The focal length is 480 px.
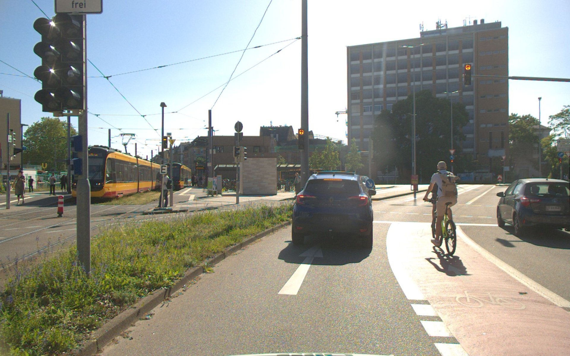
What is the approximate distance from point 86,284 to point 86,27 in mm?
2909

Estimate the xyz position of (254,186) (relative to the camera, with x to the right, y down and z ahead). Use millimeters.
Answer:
(-2766, 831, 37793)

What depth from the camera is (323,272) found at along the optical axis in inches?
300

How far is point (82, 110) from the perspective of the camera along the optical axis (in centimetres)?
566

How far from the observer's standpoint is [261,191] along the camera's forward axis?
1491 inches

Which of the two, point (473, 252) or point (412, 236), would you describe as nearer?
point (473, 252)

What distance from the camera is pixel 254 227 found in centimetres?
1217

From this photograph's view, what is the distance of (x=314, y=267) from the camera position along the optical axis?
8060 millimetres

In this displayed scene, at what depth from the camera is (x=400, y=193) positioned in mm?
34089

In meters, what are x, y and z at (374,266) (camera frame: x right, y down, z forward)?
(1.46, 1.50, 8.23)

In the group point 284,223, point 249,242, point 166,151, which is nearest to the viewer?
point 249,242

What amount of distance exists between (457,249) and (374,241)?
76.6 inches

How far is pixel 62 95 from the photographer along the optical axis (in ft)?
18.6

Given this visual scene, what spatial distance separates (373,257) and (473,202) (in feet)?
64.8

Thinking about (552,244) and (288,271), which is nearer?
(288,271)

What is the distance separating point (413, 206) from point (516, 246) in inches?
504

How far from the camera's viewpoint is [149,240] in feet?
31.5

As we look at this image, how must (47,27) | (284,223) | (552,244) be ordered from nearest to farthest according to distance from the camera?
(47,27) → (552,244) → (284,223)

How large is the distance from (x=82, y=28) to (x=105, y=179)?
26.5m

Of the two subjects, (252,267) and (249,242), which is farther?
(249,242)

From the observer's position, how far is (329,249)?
10.1 metres

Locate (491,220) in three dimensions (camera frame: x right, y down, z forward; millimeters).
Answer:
(7194, 1539, 17080)

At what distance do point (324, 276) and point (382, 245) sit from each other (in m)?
3.73
